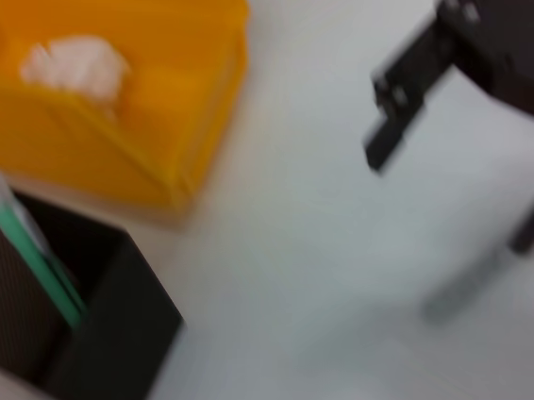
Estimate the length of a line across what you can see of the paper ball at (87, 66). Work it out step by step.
Real size ≈ 6.2 cm
Opposite edges: (32, 49), (124, 78)
Apparent size = √((124 − 32)² + (78 − 49)²) = 96 px
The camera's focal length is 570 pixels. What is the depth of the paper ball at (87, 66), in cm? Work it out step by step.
Distance = focal length × real size / apparent size = 570 × 6.2 / 96 = 36.8 cm
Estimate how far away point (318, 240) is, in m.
0.353
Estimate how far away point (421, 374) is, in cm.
30.7
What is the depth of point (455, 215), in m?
0.348
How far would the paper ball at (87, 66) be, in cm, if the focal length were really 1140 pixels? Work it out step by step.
Distance = focal length × real size / apparent size = 1140 × 6.2 / 96 = 73.6 cm
